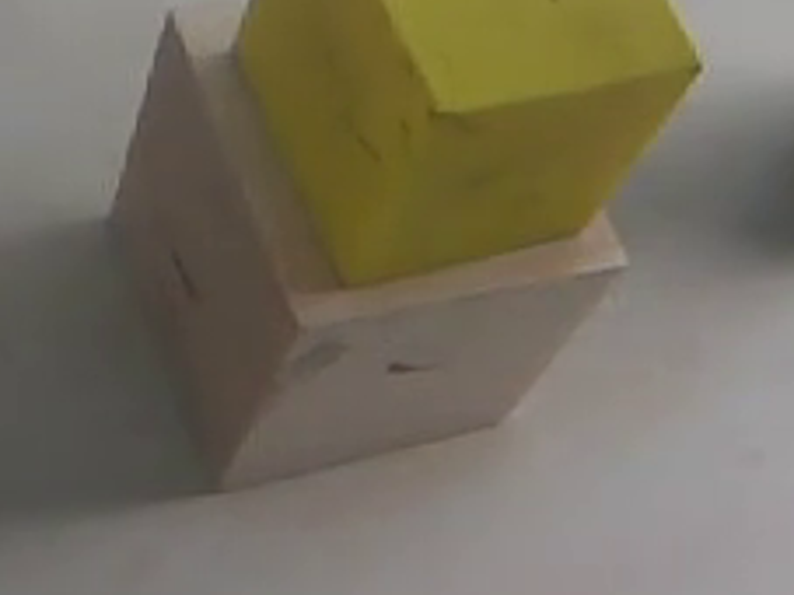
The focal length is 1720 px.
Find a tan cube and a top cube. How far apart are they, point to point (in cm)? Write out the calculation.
Tan cube: pixel (309, 376), depth ≈ 36.1 cm
Top cube: pixel (463, 54), depth ≈ 30.0 cm
Gap across the image ≈ 6.4 cm
Depth gap = 36.1 - 30.0 = 6.1 cm
Total distance = √(gap across the image² + depth gap²) = √(6.4² + 6.1²) = 8.8 cm
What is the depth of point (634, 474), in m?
0.45
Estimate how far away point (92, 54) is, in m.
0.45
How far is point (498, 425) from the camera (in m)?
0.44
